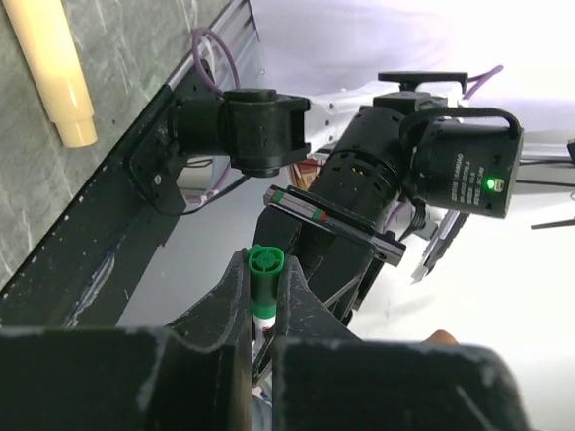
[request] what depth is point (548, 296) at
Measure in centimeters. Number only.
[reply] 100.0
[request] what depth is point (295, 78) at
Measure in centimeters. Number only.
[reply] 70.9
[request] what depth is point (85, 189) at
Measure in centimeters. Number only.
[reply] 33.0
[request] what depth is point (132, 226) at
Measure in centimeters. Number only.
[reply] 38.5
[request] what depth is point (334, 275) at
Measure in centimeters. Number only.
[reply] 18.0
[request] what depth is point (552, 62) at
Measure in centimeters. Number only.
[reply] 60.3
